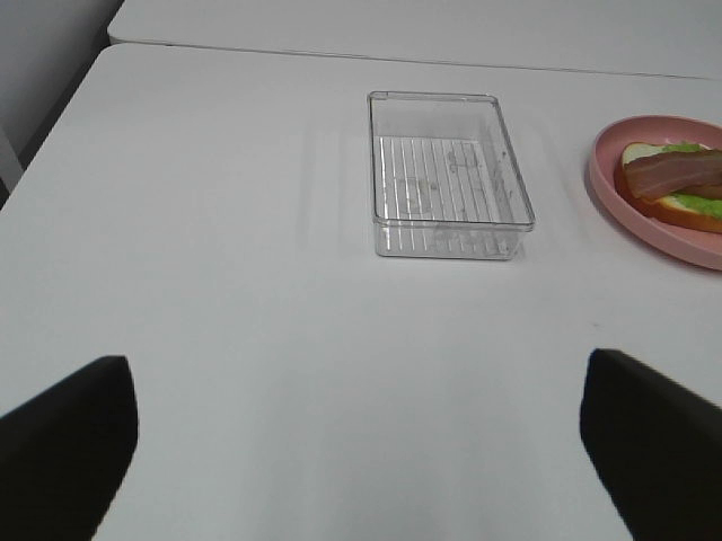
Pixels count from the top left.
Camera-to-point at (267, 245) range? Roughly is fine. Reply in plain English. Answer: Around 48 cm.
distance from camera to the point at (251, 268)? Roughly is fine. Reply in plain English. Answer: Around 46 cm.
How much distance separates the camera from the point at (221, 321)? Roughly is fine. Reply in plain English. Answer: About 42 cm from the camera.
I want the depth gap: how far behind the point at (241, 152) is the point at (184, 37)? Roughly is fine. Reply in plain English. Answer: It's 14 cm deeper.
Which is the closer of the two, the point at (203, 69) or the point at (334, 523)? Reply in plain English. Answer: Should be the point at (334, 523).
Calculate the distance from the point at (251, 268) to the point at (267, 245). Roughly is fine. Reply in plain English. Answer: Estimated: 3 cm.
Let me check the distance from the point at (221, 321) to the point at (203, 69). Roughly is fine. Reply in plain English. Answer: Straight line: 36 cm.
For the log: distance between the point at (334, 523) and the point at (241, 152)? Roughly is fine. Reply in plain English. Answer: ~36 cm
